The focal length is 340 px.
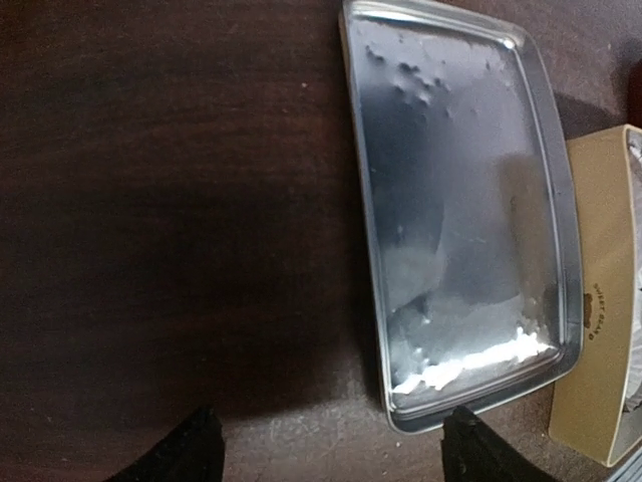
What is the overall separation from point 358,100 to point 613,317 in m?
0.162

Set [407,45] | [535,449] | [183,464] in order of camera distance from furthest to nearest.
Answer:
[535,449] → [407,45] → [183,464]

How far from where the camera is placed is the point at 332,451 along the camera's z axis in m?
0.128

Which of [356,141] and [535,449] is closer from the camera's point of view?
[356,141]

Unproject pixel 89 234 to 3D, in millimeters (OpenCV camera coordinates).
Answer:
(-89, -6, 104)

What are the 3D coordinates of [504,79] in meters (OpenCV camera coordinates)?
(0.095, -0.093, 0.150)

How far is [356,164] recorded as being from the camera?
0.129 meters

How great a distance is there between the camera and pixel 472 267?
14.3 centimetres

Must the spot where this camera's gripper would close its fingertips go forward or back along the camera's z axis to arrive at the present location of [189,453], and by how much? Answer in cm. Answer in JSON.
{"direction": "back", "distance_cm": 2.4}

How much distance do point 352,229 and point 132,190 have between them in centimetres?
8.4

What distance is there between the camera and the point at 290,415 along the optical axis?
123 millimetres

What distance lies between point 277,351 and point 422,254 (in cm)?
7.0

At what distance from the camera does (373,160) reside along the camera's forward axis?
0.428 ft

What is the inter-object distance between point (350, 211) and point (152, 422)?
0.115 m

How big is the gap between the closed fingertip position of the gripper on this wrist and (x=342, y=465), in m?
0.055

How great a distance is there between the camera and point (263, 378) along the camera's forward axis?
0.121m

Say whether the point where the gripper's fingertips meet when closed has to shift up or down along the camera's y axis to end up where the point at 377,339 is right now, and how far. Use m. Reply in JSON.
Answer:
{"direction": "up", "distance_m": 0.018}

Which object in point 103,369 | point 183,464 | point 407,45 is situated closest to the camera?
point 183,464

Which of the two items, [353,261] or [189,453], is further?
[353,261]

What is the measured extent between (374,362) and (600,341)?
124 millimetres

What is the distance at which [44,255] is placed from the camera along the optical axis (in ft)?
0.322

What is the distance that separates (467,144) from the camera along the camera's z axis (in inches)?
5.60

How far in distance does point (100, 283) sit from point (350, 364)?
0.334 feet

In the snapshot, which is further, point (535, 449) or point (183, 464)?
point (535, 449)

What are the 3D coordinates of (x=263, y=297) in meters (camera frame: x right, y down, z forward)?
(-0.024, 0.017, 0.121)

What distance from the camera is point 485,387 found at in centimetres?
14.7

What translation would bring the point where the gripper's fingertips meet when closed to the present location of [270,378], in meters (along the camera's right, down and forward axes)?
(-0.024, -0.005, 0.028)
